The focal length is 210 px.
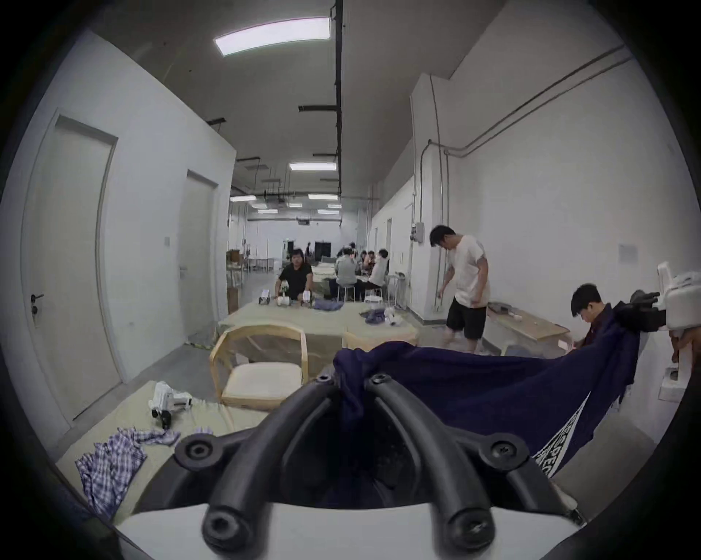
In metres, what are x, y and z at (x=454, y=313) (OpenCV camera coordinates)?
(1.143, 0.366, 2.105)

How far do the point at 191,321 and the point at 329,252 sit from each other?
5.102 m

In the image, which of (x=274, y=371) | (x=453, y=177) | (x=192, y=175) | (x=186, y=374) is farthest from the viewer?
(x=453, y=177)

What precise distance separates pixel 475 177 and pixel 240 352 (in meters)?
4.153

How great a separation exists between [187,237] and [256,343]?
183.4cm

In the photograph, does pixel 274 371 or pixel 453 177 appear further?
pixel 453 177

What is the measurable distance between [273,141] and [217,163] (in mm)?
4035

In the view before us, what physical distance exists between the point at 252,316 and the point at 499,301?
3128 millimetres

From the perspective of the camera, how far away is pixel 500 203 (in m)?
2.296

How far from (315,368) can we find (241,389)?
95.1 cm

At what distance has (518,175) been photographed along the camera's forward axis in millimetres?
1834

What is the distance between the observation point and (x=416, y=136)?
378.4cm

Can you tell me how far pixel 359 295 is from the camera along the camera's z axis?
4876mm

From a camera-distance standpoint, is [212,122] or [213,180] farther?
[212,122]

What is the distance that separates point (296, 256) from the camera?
3.094 m

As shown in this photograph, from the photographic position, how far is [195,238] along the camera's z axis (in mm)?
2420

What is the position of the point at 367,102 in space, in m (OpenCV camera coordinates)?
(0.420, -4.477, 3.956)

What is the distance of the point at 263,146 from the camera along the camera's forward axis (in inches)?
223.08

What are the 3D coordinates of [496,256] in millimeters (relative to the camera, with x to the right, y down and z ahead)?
(2056, -344, 2463)

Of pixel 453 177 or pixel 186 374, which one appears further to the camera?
pixel 453 177

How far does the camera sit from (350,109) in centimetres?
423.3

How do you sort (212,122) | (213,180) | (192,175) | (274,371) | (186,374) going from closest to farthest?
(274,371), (186,374), (192,175), (213,180), (212,122)

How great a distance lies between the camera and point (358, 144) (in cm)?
568.0
